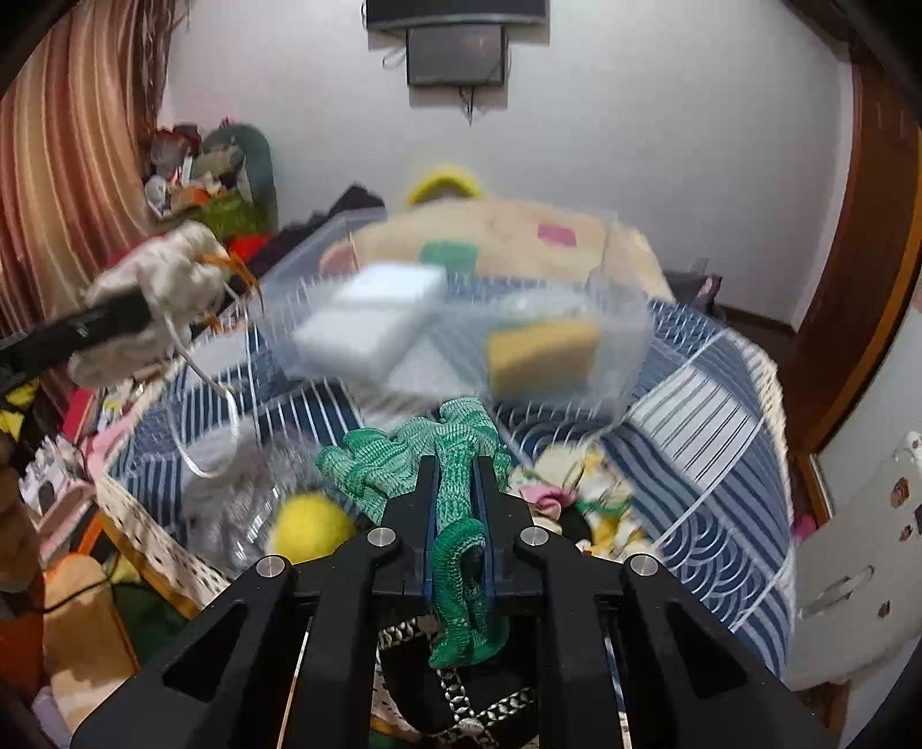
- If the image were spun a whole turn in its own plane, would the yellow sponge seen at [529, 360] lie to the left or right of the yellow felt ball?
- Right.
- If every pixel's x is replaced by image width minus x, does the yellow felt ball then sit to the left or right of the yellow sponge seen at [529, 360]?
- Right.
